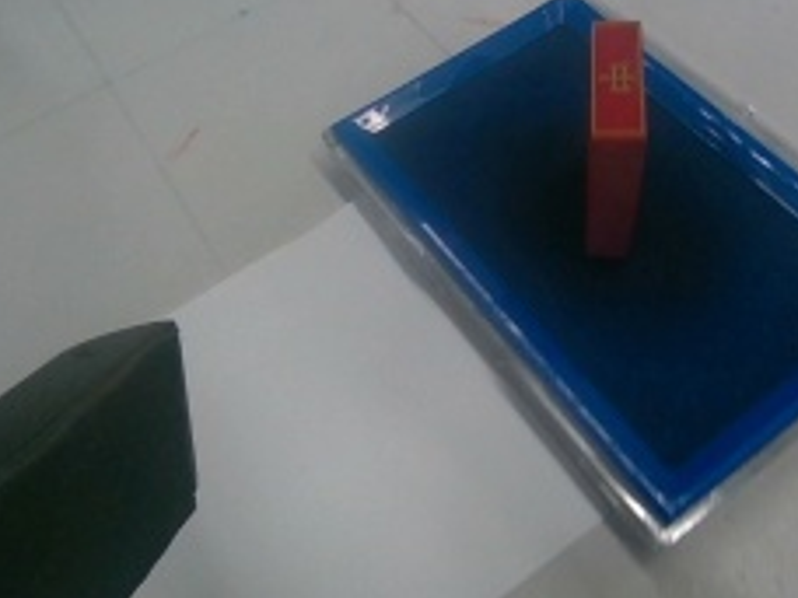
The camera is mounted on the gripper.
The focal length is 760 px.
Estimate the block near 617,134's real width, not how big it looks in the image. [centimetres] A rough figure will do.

About 1 centimetre

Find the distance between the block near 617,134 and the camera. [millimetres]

About 142 millimetres

